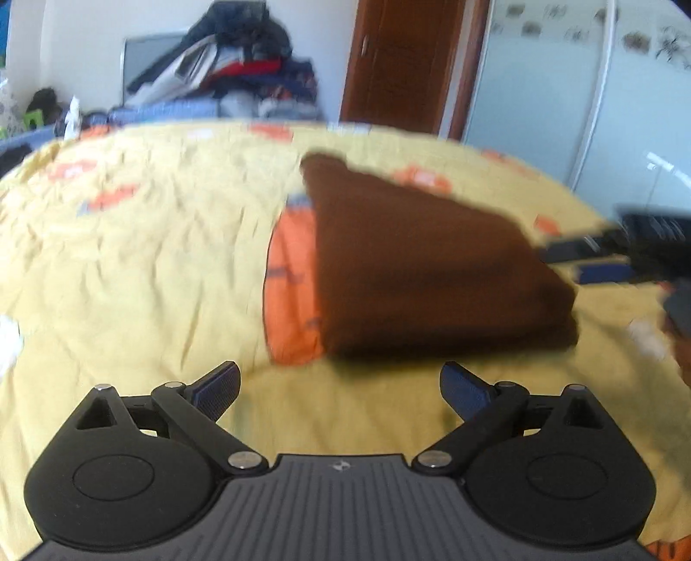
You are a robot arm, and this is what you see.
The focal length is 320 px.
[INFO] closer: pixel <423, 50> or the bed at <128, 259>: the bed at <128, 259>
[INFO] closer: the wooden door at <397, 65> or pixel <67, 278>: pixel <67, 278>
[INFO] closer: pixel <523, 310> or pixel <334, 80>: pixel <523, 310>
[INFO] closer: pixel <252, 403> or pixel <371, 278>: pixel <252, 403>
